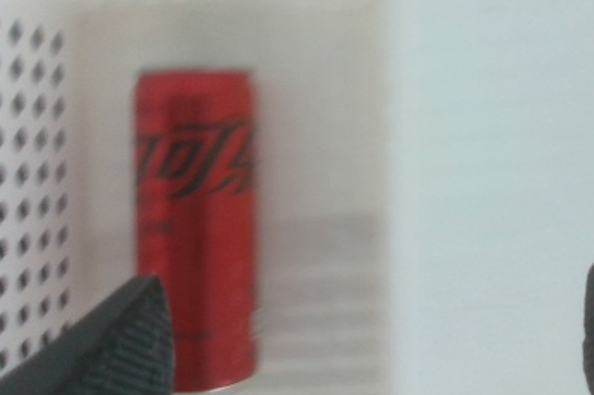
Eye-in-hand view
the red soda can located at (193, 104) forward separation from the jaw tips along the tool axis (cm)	16.4
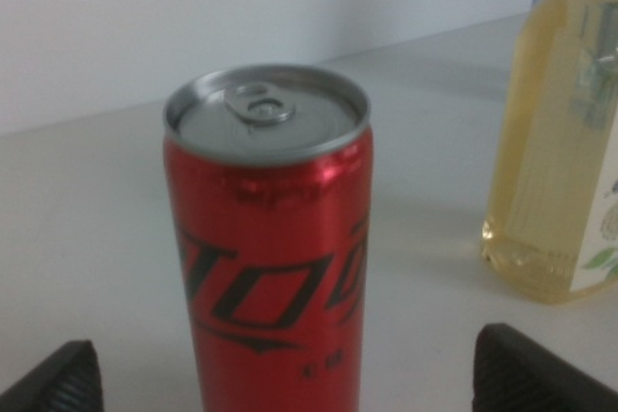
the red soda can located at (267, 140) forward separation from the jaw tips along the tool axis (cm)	3.6
